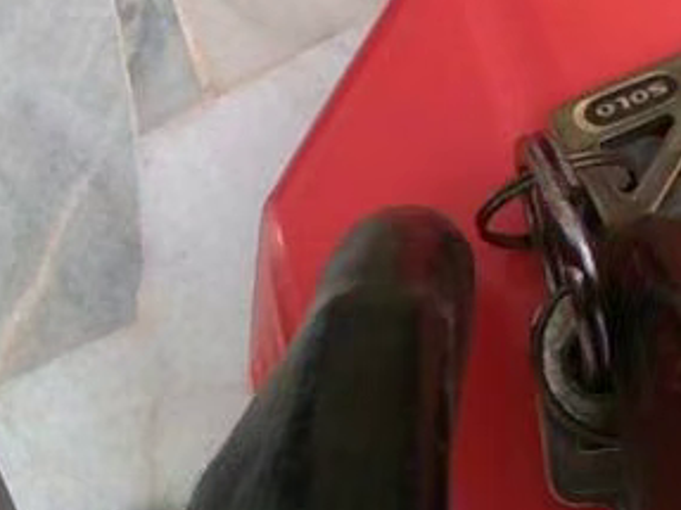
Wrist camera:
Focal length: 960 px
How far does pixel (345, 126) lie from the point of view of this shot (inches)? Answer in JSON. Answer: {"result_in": 5.4}
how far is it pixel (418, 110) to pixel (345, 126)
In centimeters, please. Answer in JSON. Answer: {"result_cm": 1.1}
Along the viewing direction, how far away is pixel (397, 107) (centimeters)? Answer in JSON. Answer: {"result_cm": 13.6}
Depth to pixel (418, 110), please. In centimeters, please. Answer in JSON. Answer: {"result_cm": 13.5}
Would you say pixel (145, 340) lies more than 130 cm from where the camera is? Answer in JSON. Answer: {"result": false}
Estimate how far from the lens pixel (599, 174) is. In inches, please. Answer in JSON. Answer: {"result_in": 5.0}
